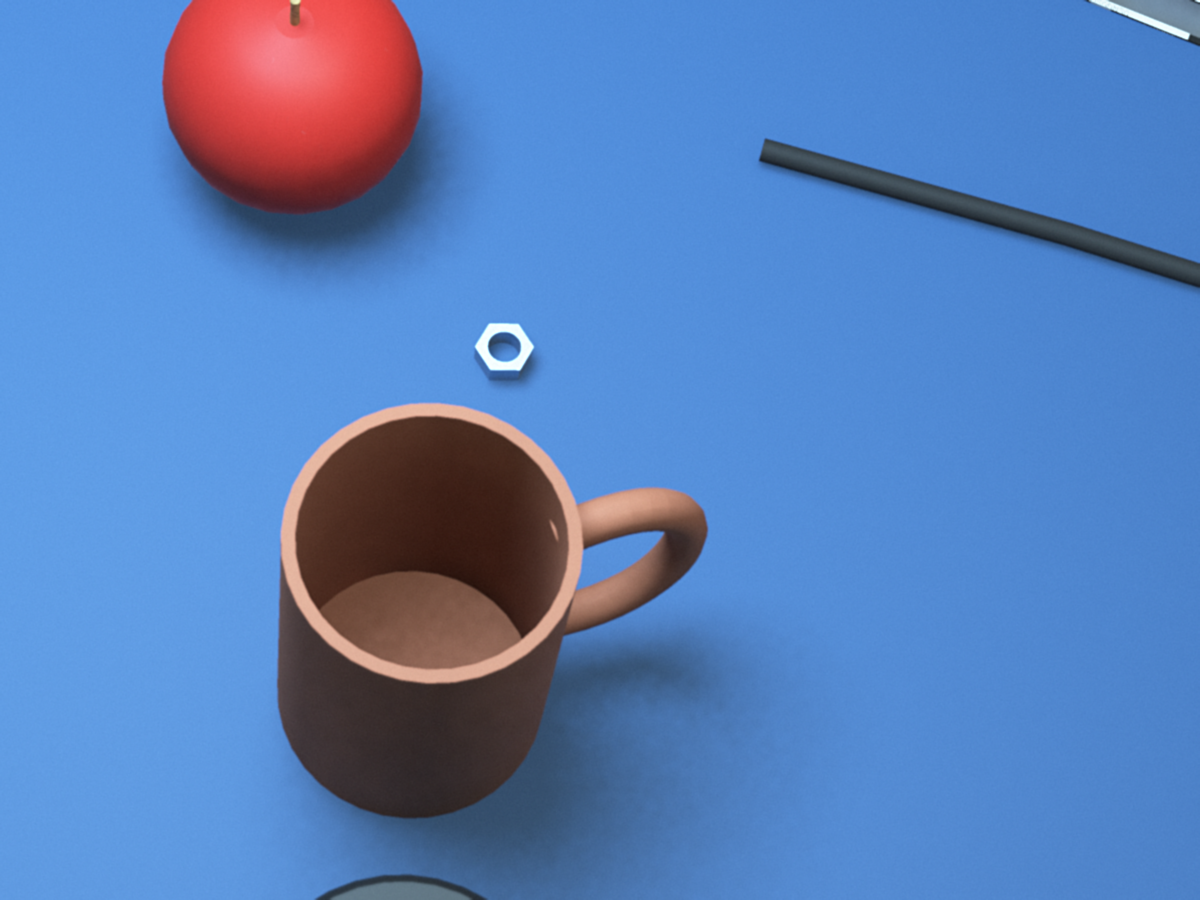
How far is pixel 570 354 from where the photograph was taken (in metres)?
0.798

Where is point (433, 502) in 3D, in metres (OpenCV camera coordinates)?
(-0.039, 0.012, 0.725)

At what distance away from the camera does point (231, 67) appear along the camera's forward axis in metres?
0.757

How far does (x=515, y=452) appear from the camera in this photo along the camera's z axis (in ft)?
2.242

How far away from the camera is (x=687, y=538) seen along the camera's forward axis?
70.9 cm

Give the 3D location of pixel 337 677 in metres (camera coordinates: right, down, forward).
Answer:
(-0.057, 0.049, 0.671)

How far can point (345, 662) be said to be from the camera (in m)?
0.659

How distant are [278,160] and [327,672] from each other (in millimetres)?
150

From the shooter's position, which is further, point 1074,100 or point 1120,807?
point 1074,100

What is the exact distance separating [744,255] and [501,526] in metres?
0.130

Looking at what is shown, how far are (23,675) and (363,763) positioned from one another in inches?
3.69

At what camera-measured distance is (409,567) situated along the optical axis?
2.500ft

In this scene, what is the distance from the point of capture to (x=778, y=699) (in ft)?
2.511

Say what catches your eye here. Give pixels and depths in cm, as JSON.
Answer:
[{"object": "mug", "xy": [444, 588], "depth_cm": 76.4}]

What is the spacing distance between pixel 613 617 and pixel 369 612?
0.062m

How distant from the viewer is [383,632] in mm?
758

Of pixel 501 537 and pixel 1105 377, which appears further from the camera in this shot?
pixel 1105 377

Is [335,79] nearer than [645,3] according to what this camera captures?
Yes
